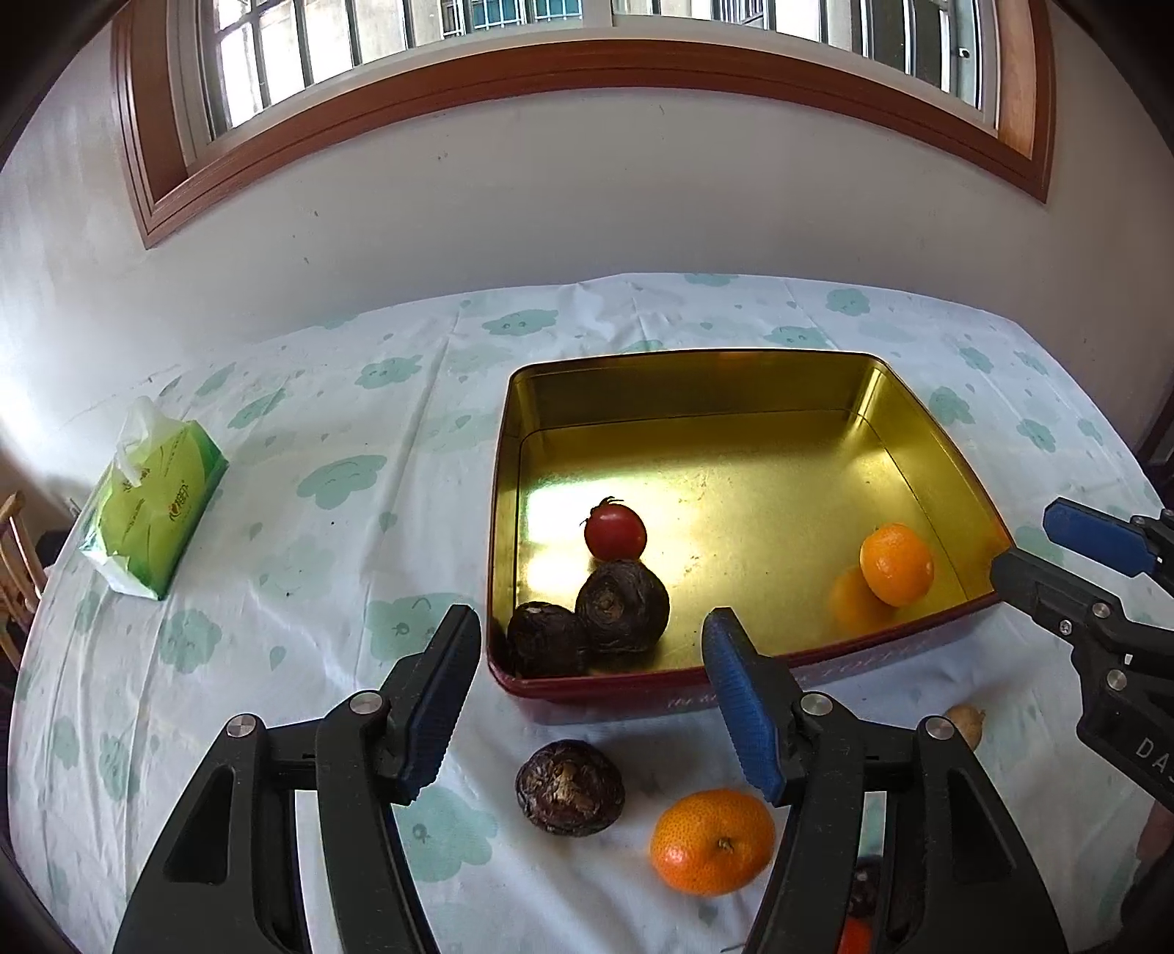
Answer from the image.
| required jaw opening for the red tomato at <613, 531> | 0.028 m |
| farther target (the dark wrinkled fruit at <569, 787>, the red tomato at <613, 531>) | the red tomato |
